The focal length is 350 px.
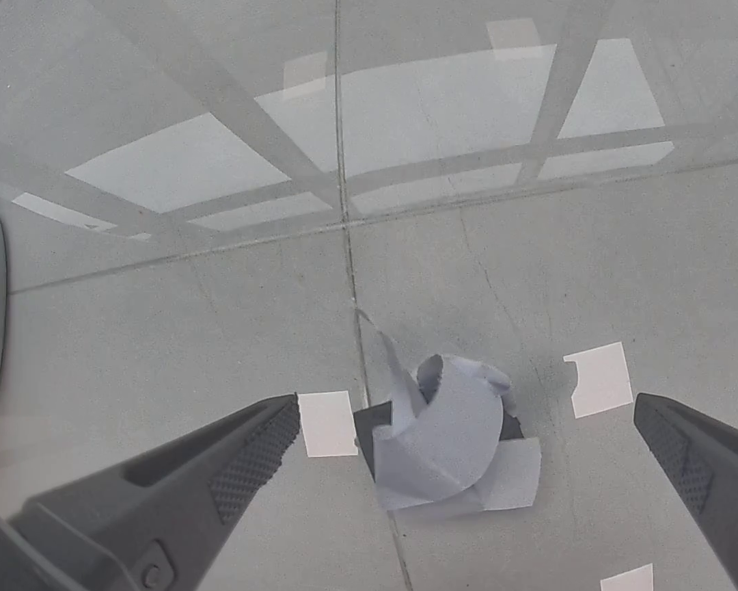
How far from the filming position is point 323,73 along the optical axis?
0.152 meters

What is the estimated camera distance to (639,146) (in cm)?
10.8

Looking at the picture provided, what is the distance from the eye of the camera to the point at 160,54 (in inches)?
7.45

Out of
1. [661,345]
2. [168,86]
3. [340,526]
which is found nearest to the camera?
[661,345]

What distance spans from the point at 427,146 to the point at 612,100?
0.086m

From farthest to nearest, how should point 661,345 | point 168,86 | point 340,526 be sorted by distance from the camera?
point 168,86 → point 340,526 → point 661,345

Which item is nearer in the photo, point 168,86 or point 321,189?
point 321,189

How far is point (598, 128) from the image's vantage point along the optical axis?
11.4 cm

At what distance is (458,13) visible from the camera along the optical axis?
0.134 m

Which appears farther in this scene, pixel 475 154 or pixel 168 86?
pixel 168 86

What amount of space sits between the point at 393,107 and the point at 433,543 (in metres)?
0.180

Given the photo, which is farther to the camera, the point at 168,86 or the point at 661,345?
the point at 168,86

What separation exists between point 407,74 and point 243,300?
12.3cm

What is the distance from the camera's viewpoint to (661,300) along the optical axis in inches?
4.13

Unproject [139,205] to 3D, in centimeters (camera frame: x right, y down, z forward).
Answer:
(-12.6, -4.2, 17.8)

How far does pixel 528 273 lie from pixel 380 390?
0.071m

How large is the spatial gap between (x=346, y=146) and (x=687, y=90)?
0.164m

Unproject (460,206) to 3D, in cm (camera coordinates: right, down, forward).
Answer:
(3.4, -3.4, 12.9)

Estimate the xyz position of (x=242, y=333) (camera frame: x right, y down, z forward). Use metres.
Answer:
(-0.054, 0.017, 0.153)

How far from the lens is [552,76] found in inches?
4.72

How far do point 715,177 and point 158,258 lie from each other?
26.3 centimetres

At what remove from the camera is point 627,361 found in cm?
10.8

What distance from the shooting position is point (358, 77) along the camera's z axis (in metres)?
0.146
